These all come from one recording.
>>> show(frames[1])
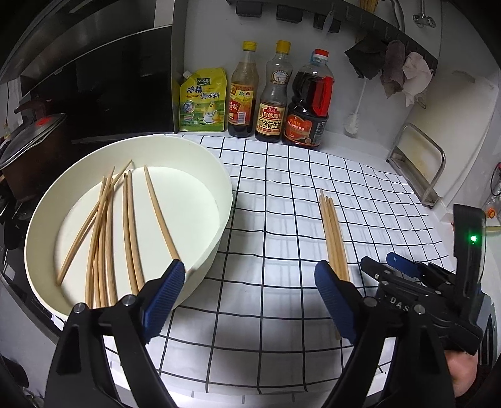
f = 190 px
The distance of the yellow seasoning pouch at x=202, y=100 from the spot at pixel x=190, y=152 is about 26 cm.
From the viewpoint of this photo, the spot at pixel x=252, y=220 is 28 cm away.
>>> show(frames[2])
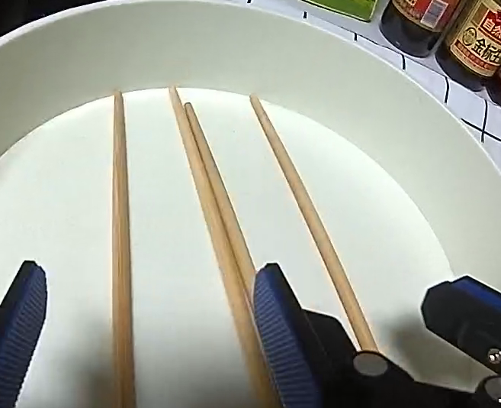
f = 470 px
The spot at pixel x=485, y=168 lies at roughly 23 cm from the camera.
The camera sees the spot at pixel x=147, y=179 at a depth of 22 cm.
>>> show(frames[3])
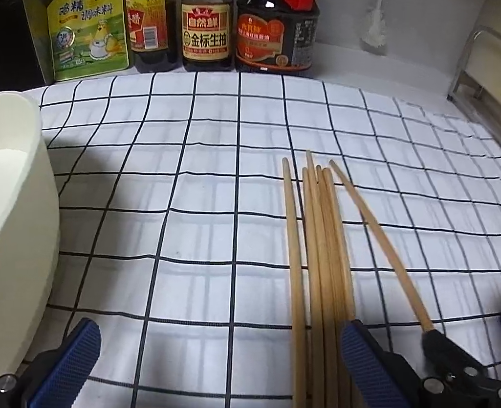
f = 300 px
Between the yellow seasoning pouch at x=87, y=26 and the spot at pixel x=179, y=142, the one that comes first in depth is the spot at pixel x=179, y=142.
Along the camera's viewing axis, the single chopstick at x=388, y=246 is 20 cm out.
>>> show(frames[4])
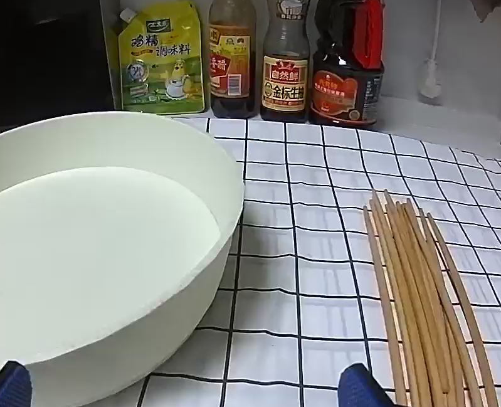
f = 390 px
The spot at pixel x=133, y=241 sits 28 cm from the camera.
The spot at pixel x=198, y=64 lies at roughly 54 cm from the camera.
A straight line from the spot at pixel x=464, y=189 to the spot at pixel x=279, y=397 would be 36 cm long.
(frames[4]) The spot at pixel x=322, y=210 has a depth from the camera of 37 cm.
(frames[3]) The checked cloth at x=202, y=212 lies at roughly 20 cm from the camera.
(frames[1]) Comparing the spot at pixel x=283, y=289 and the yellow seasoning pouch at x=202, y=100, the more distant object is the yellow seasoning pouch at x=202, y=100.
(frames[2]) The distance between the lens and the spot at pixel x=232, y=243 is 22 cm.
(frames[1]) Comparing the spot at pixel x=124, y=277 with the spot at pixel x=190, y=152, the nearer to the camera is the spot at pixel x=124, y=277.
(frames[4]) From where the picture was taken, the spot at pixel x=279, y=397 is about 20 cm away.
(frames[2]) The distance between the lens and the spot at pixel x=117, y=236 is 20 cm.
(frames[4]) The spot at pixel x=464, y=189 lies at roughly 43 cm from the camera.
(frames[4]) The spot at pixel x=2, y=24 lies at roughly 44 cm from the camera.
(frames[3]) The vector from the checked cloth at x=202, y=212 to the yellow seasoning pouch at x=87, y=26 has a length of 36 cm.
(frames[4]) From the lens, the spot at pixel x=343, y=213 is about 36 cm away.
